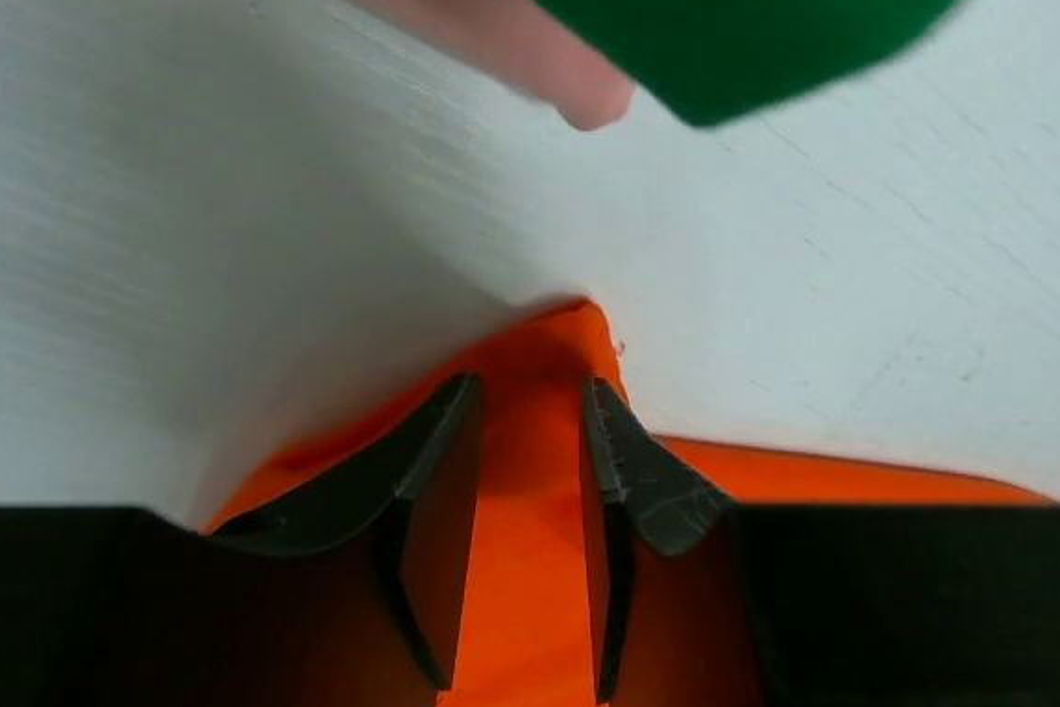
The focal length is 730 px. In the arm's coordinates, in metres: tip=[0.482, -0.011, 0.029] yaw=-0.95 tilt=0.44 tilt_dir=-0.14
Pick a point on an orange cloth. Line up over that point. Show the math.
Orange cloth: at (524, 656)
Going straight down, the gripper lands at: (512, 359)
Error right in the image: about 0.000 m
Error up in the image: about -0.119 m
Image right, in the arm's axes = (cos(yaw), sin(yaw)) = (cos(-0.95), sin(-0.95)) = (0.582, -0.813)
Image up, in the arm's axes = (-sin(yaw), cos(yaw)) = (0.813, 0.582)
Move = error right * image right + error up * image up = 0.000 * (0.582, -0.813) + (-0.119) * (0.813, 0.582) = (-0.097, -0.069) m
Target = tip + move = (0.482, -0.011) + (-0.097, -0.069) = (0.385, -0.080) m
Distance to move = sqrt((-0.097)^2 + (-0.069)^2) = 0.119 m
Lined up already (within 0.02 m)? 0.119 >= 0.02, so no
